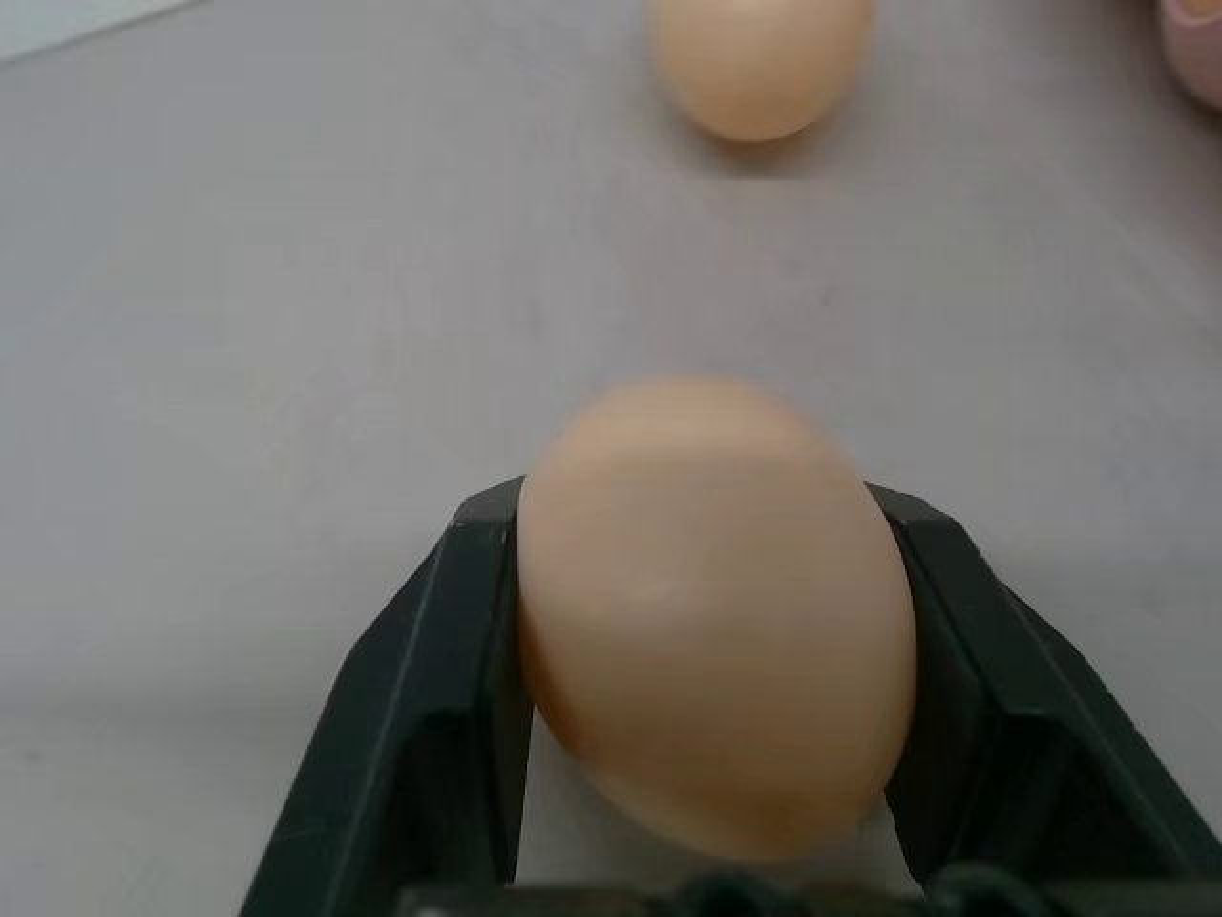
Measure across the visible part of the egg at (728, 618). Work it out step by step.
Actual size: about 3.6 cm
Edges: (520, 618), (913, 618)
Size in pixels = 913 - 520 = 393 px
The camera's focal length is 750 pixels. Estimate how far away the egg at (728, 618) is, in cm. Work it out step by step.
Distance from the camera = focal length * actual size / size in pixels = 750 * 3.6 / 393 = 6.9 cm
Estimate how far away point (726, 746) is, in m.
0.064
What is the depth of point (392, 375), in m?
0.121
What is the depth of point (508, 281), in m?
0.129
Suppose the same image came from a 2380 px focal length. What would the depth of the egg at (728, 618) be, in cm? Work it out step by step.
Distance from the camera = focal length * actual size / size in pixels = 2380 * 3.6 / 393 = 21.8 cm
